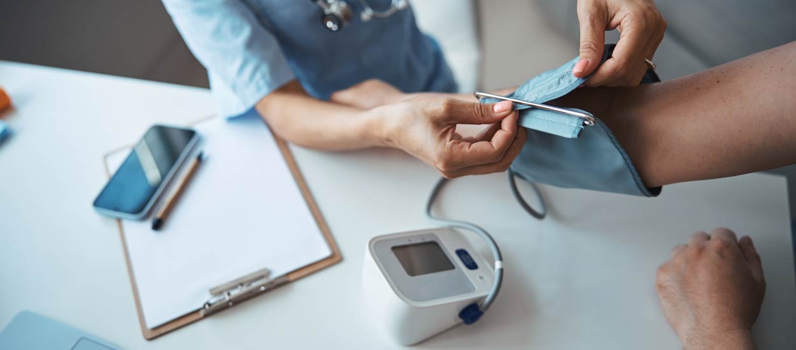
distance camera the blood pressure monitor
[a] 28.3 centimetres
[b] 93.0 centimetres
[c] 51.3 centimetres
Answer:
c
How far is the smartphone from me, looking through this camera?
[a] 137.5 centimetres
[b] 64.8 centimetres
Answer:
b
Does the gap between the lens and the point at [528, 273] exceed 80 centimetres?
[a] Yes
[b] No
Answer:
b
i need the depth for the light blue blood pressure cuff
[a] 6.4 centimetres
[b] 49.8 centimetres
[c] 25.1 centimetres
[d] 12.7 centimetres
Answer:
b
What's the z-distance of the blank white paper from the camera?
[a] 124.5 centimetres
[b] 30.0 centimetres
[c] 61.1 centimetres
[d] 14.8 centimetres
Answer:
c
What's the distance from my viewpoint to the clipboard?
[a] 30.4 centimetres
[b] 101.6 centimetres
[c] 55.6 centimetres
[d] 16.6 centimetres
Answer:
c
Depth check: is the point at [100, 141] in front of the point at [314, 242] from the camera's point of view?
[a] No
[b] Yes
Answer:
a
How far back from the lens is the point at [319, 1]?
[a] 47.6 centimetres
[b] 66.7 centimetres
Answer:
b
